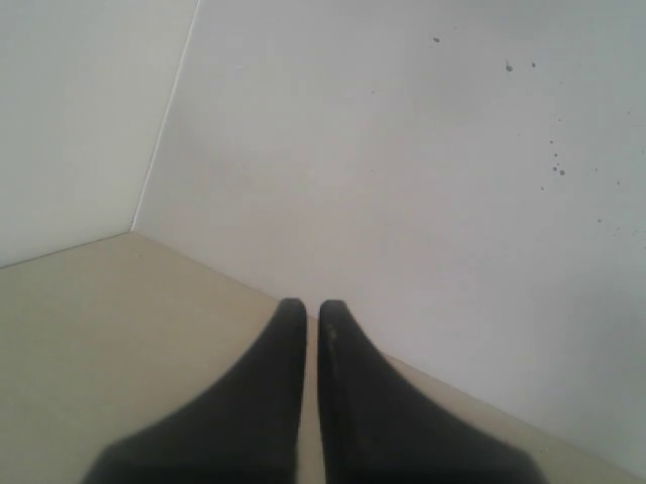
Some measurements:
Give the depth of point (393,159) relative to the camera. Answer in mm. ~571 millimeters
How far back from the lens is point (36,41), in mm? ~412 millimeters
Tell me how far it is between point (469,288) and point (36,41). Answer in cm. ~50.4 centimeters
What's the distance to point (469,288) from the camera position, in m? ~0.593 meters
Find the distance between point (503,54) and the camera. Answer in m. ~0.509 meters
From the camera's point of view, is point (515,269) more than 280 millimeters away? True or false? true
